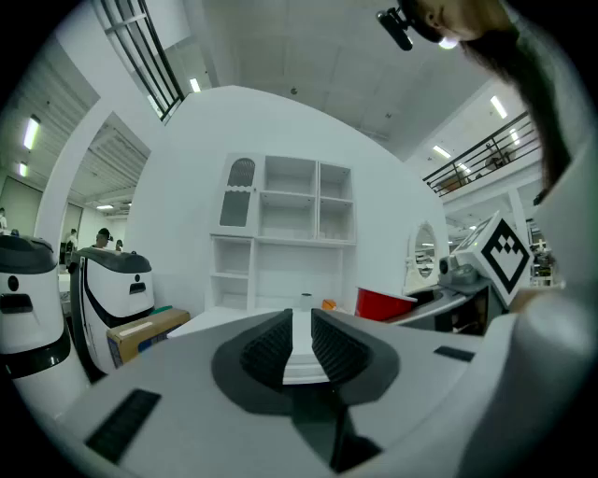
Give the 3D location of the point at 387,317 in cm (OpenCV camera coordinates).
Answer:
(8.5, 7.7, 11.4)

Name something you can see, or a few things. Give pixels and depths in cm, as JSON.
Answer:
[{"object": "cup", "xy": [383, 303], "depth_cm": 12.1}, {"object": "shelf", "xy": [291, 225], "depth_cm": 114.3}]

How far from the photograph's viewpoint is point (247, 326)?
7.8cm

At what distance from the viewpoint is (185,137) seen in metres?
1.172

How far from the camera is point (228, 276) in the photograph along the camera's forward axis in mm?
808

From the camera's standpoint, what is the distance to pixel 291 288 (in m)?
1.069

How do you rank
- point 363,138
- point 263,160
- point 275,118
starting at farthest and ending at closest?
point 363,138 → point 275,118 → point 263,160

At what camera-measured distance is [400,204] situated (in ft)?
4.397

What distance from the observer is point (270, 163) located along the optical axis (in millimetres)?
1048

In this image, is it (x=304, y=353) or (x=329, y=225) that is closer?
(x=304, y=353)

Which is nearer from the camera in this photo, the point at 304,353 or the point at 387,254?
the point at 304,353

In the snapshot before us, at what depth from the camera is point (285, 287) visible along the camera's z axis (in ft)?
3.497

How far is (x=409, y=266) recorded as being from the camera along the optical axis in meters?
1.221

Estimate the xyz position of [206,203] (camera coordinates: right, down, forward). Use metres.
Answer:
(-0.816, -0.309, 1.084)

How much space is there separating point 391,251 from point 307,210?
3.002ft

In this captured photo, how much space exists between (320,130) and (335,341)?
1.836 metres

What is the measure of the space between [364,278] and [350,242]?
453 millimetres

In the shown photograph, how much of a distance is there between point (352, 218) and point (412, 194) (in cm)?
113.9
